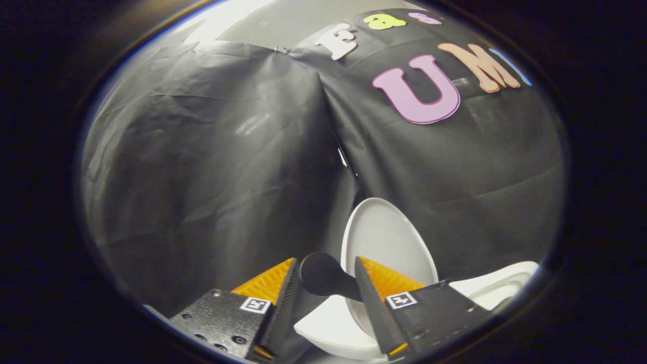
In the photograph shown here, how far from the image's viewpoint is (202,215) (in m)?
0.28

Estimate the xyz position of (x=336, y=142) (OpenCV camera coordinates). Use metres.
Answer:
(0.036, -0.200, 0.643)

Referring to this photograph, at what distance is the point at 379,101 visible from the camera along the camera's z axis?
527mm

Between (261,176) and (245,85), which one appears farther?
(245,85)

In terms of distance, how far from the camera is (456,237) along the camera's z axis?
0.39 meters

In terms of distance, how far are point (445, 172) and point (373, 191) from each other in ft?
0.88

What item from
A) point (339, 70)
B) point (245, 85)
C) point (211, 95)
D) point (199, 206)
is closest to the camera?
point (199, 206)

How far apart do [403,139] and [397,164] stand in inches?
4.01

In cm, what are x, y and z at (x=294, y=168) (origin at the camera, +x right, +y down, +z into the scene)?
(-9.5, -5.6, 45.7)

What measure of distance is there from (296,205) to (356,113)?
1.585 feet

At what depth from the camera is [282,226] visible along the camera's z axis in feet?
1.23

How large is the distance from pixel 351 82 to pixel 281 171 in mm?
570

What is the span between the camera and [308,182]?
472 mm

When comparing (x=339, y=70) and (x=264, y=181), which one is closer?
(x=264, y=181)

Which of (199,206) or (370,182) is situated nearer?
(199,206)

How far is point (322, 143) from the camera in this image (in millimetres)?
572

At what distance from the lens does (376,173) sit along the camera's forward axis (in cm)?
56.5

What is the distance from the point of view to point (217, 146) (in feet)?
1.18

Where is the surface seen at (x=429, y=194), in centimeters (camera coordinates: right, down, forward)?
(32.3, 3.3, 44.7)

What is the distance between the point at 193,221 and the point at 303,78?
32.92 inches

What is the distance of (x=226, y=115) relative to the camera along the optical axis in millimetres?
399

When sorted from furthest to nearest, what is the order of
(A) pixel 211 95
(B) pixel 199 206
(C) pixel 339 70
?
1. (C) pixel 339 70
2. (A) pixel 211 95
3. (B) pixel 199 206

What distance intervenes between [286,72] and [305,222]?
848 millimetres
